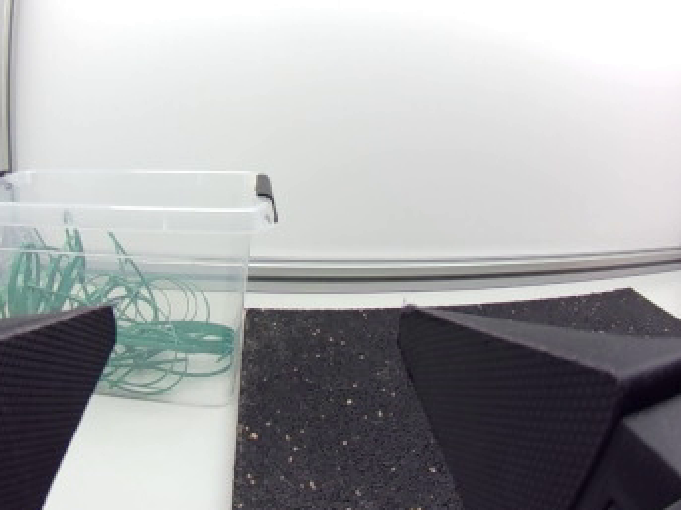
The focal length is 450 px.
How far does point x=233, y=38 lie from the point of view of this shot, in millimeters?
About 539 mm from the camera.
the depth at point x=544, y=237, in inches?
29 in from the camera.
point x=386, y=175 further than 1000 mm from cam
no
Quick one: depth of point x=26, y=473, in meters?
I'd say 0.07 m.
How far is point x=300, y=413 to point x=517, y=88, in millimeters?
Roughly 567 mm in a straight line.
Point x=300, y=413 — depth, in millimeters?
That's 347 mm.
